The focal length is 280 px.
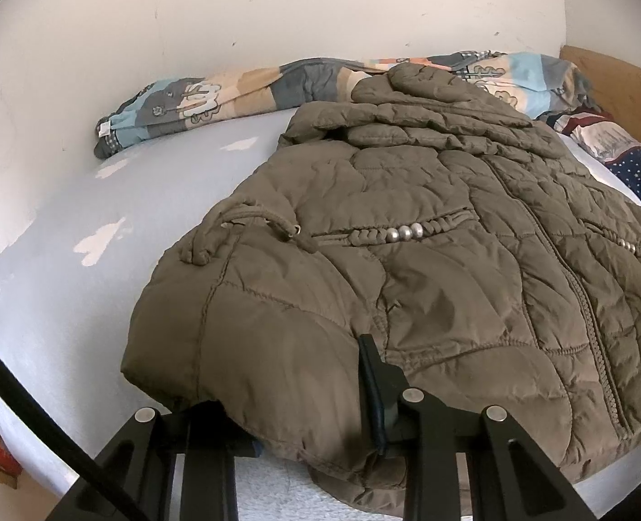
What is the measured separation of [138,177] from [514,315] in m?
0.606

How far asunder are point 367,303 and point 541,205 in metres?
0.203

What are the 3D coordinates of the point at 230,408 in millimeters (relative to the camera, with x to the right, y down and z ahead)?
(-27, 43, 70)

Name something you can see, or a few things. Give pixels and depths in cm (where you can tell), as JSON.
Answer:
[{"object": "bed", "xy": [59, 294]}, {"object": "rolled blanket", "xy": [232, 98], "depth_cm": 67.4}, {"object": "jacket", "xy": [436, 262], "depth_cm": 16.3}]

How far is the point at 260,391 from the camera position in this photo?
74 millimetres

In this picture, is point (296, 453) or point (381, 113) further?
point (381, 113)

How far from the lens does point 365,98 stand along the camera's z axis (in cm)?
36.5

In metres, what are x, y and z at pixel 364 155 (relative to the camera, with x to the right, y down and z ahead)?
(0.047, -0.113, 0.282)

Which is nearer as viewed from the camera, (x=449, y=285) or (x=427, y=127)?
(x=449, y=285)

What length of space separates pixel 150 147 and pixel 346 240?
0.752 metres

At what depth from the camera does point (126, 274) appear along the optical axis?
228mm

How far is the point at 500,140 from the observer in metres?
0.290

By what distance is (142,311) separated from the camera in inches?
3.67

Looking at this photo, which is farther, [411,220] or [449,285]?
[411,220]

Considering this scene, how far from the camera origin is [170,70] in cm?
100.5

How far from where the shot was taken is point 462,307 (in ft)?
0.439

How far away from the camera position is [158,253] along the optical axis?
0.806ft

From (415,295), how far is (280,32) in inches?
51.11
